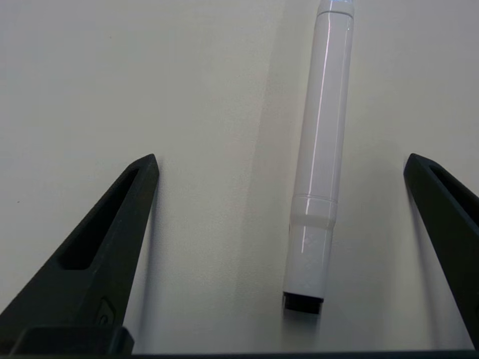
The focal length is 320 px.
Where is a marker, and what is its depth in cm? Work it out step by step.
Pixel: (321, 149)
Edge pixels: (298, 152), (341, 157)
Size in pixels = √((341 − 298)² + (157 − 152)²) = 43 px
Actual size ≈ 1.7 cm
Depth = focal length × actual size ÷ size in pixels = 320 × 1.7 ÷ 43 = 12.7 cm
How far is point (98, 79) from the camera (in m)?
0.15
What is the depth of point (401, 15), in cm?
15.3
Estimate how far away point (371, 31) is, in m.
0.15
